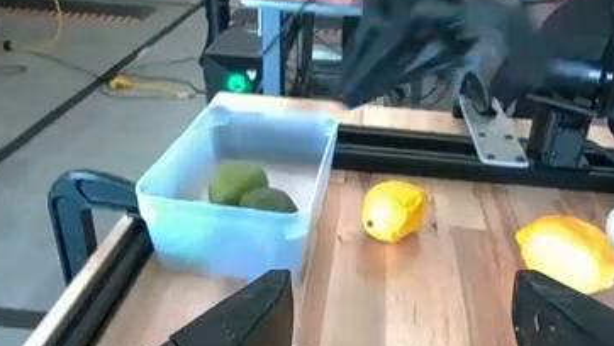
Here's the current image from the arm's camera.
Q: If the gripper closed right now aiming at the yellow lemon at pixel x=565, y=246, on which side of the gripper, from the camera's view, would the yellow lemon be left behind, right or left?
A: Right
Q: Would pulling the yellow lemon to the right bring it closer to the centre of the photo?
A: No
